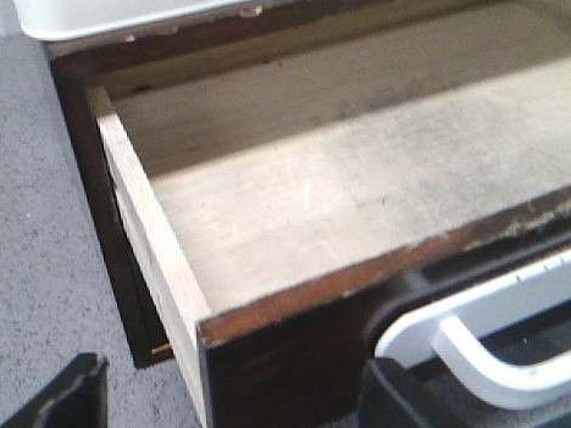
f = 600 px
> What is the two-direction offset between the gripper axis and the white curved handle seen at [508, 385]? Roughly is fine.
8 cm to the right, 3 cm down
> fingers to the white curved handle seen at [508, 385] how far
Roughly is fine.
around 10 cm
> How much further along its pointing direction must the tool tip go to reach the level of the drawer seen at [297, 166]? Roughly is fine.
around 20 cm
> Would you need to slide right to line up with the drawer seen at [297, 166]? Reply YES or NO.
YES
